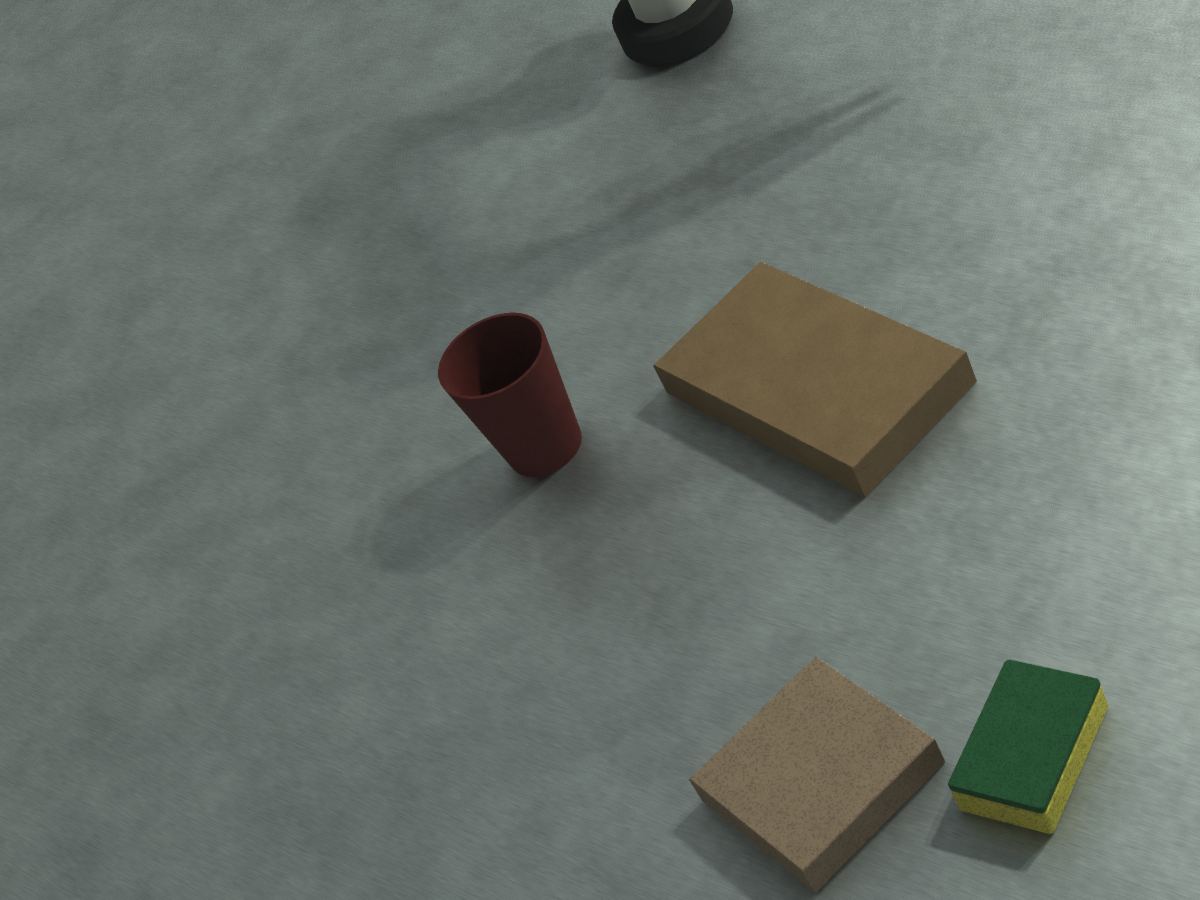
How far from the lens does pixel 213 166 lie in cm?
219.4

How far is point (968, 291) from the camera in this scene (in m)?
1.658

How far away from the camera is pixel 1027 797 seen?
1.301m

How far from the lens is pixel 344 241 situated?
2.018 meters

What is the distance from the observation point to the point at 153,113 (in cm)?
231.2

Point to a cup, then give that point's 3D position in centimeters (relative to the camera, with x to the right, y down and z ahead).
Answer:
(520, 409), at (-6.1, -3.1, 163.4)

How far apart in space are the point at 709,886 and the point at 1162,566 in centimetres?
37.0

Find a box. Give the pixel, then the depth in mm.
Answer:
(817,772), 1375 mm

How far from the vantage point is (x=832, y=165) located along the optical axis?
1822 mm

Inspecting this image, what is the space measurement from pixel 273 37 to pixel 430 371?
0.653m

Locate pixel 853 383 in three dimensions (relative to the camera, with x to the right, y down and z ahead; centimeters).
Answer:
(19.0, -5.0, 158.9)

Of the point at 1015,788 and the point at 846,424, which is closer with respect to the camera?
the point at 1015,788

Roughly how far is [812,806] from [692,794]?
107 mm

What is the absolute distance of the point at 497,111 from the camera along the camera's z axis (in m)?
2.066

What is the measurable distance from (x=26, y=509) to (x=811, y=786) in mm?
877

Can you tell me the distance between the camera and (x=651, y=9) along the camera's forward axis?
6.531 feet

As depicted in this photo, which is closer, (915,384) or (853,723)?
(853,723)

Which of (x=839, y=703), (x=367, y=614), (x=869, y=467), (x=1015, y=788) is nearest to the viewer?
(x=1015, y=788)

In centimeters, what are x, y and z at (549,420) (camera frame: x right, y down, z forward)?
(-4.0, -2.3, 165.9)
